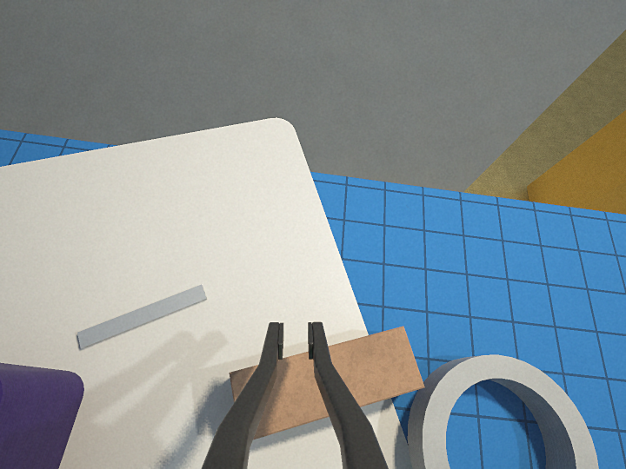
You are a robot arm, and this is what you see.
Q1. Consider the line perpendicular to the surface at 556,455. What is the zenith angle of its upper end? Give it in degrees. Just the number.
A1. 90

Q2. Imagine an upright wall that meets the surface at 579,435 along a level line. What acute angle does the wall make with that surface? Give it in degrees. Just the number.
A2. 90

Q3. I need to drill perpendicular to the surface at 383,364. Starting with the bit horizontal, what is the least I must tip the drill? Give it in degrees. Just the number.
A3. 90

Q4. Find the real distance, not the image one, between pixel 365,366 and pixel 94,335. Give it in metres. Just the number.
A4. 0.168

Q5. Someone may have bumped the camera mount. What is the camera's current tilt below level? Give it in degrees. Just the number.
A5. 67

